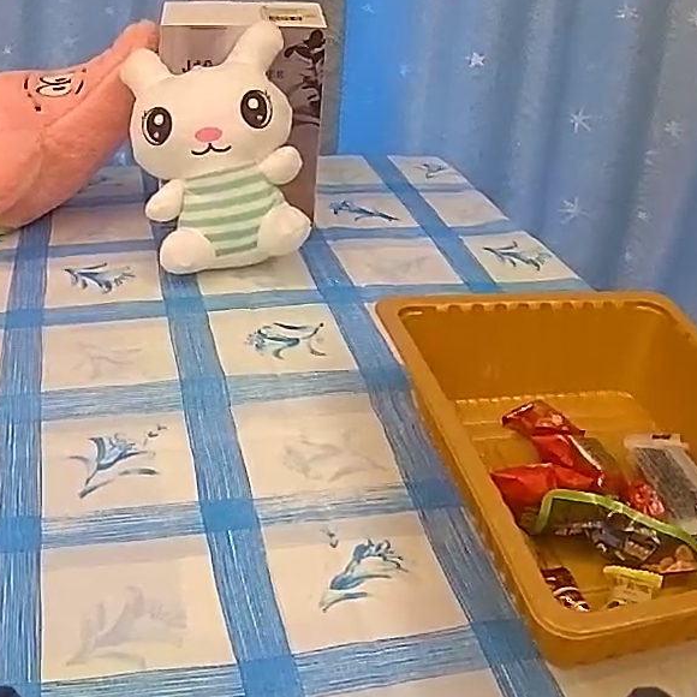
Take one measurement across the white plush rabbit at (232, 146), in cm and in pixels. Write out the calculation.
Physical span ≈ 11.9 cm
Edges: (137, 163), (288, 137)
Span in the image = √((288 − 137)² + (163 − 137)²) = 153 px
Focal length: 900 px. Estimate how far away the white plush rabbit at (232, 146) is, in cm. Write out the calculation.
Distance = focal length × physical span / span in the image = 900 × 11.9 / 153 = 70.0 cm
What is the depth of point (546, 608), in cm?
36.1
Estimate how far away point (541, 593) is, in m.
0.369
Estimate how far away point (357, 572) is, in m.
0.463
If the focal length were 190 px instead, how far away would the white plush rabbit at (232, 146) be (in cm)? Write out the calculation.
Distance = focal length × physical span / span in the image = 190 × 11.9 / 153 = 14.8 cm
